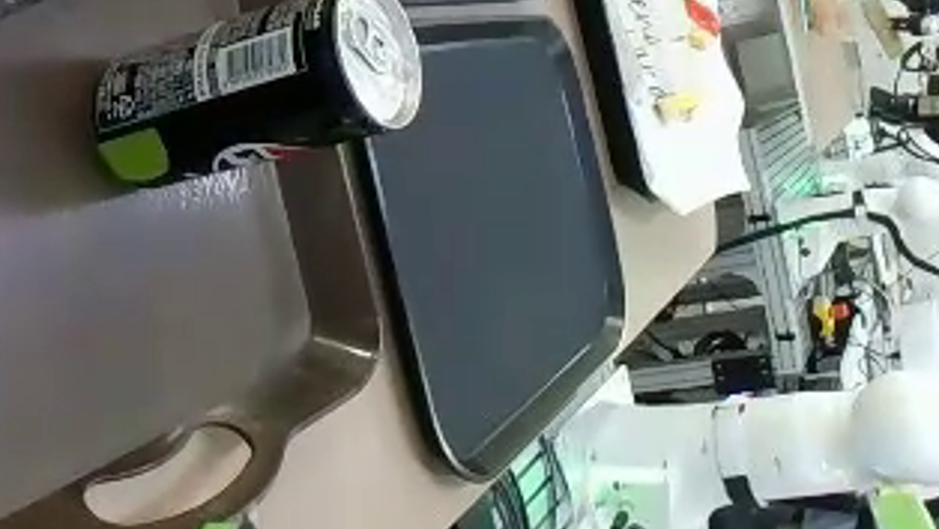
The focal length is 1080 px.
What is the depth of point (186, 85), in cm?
35.3
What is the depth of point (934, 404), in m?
1.011
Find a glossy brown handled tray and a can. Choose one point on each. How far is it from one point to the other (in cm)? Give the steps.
Glossy brown handled tray: pixel (13, 330), depth ≈ 33.4 cm
Can: pixel (318, 70), depth ≈ 32.7 cm
Gap across the image ≈ 13.5 cm
Depth gap = 33.4 - 32.7 = 0.7 cm
Total distance = sqrt(gap across the image^2 + depth gap^2) = sqrt(13.5^2 + 0.7^2) = 13.5 cm
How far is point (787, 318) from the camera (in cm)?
279.2
